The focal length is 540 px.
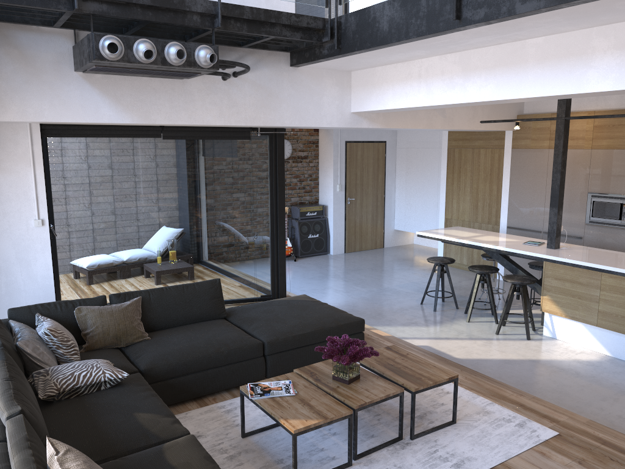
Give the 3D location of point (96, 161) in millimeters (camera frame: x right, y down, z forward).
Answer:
(-2310, -870, 5793)

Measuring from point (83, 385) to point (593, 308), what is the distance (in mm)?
4647

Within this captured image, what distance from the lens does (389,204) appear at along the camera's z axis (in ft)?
35.7

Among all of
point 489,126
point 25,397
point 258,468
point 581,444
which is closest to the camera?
point 25,397

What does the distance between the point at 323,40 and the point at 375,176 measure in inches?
223

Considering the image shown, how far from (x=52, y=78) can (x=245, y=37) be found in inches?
66.8

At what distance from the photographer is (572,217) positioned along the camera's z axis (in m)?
7.28

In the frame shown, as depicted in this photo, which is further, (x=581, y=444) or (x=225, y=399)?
(x=225, y=399)

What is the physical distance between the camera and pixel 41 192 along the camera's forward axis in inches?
192

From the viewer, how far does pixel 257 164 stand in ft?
20.7

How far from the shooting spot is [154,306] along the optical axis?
14.5 feet

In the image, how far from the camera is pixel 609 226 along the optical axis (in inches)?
270

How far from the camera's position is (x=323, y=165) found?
33.5 ft

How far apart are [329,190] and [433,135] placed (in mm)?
2146

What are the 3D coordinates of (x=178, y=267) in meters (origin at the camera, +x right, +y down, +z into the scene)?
(-1.54, 0.29, 6.24)

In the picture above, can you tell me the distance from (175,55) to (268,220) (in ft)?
8.55

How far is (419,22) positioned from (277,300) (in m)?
2.76

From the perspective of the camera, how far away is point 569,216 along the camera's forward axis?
24.0ft

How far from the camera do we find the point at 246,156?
6246 mm

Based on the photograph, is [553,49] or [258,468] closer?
[258,468]

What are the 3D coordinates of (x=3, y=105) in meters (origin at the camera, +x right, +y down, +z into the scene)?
(-2.45, -1.08, 4.29)

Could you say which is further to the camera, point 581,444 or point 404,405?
point 404,405

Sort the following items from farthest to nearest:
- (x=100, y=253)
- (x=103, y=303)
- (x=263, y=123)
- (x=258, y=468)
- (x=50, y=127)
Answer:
(x=100, y=253) > (x=263, y=123) > (x=50, y=127) > (x=103, y=303) > (x=258, y=468)
